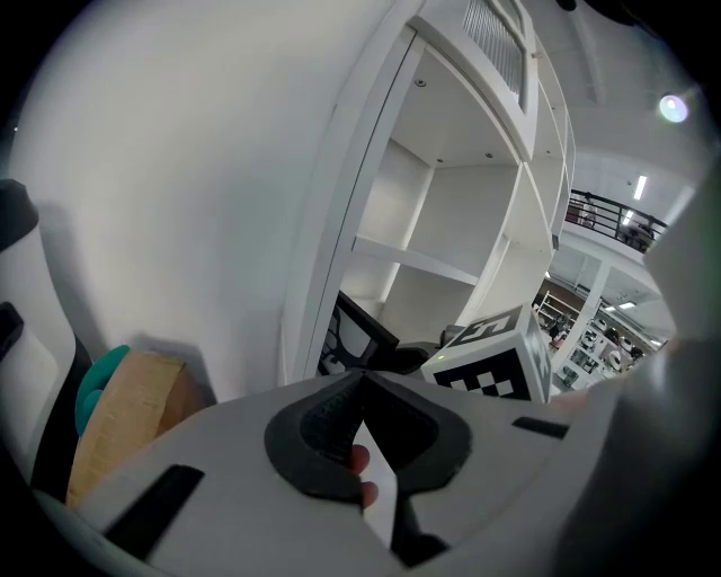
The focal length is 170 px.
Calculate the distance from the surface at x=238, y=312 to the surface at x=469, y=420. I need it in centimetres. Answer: 46.8 cm.
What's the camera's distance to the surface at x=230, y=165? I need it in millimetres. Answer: 234 mm.
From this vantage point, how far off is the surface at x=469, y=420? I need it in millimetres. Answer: 48 mm.
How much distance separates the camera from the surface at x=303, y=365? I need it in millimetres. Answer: 195 mm.
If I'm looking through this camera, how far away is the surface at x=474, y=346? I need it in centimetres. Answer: 8.6 cm.
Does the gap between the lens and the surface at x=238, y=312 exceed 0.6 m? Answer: No.
